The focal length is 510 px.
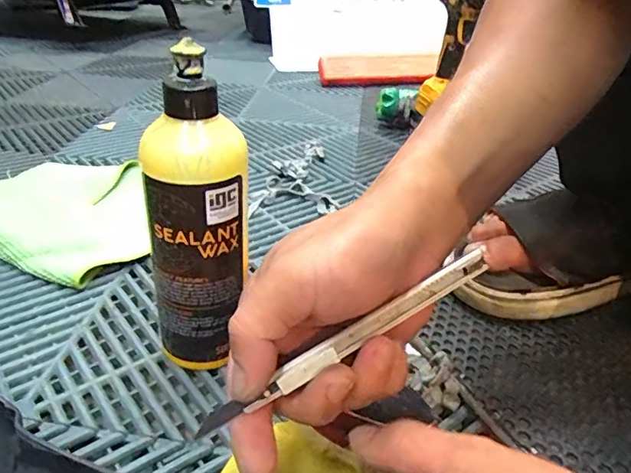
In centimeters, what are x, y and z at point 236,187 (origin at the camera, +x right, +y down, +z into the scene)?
(-4.7, -2.9, 30.5)

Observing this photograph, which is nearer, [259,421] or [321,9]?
[259,421]

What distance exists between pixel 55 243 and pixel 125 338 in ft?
0.415

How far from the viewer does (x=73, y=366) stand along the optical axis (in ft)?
1.215

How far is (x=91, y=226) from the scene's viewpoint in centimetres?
48.6

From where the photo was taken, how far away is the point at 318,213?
0.572 metres

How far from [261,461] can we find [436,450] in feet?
0.246

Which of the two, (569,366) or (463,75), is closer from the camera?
(463,75)

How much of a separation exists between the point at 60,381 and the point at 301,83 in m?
0.779

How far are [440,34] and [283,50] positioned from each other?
0.396 metres

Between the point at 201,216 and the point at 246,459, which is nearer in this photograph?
the point at 246,459

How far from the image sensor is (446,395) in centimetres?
34.0

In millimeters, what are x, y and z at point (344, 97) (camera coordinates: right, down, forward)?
(53, -259, 951)

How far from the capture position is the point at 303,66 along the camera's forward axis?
1176 millimetres

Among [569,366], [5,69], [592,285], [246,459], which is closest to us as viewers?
[246,459]

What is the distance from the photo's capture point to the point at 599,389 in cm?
35.8

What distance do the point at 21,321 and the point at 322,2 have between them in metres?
1.051

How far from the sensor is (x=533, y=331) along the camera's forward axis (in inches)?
15.88

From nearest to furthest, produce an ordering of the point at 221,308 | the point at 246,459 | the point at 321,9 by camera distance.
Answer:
the point at 246,459 → the point at 221,308 → the point at 321,9

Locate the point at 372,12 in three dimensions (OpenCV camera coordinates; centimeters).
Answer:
(13.8, -54.1, 123.5)

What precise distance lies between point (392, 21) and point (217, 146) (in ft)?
3.559

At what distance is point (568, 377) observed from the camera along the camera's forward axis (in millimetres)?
367

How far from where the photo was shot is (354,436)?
23.9 centimetres
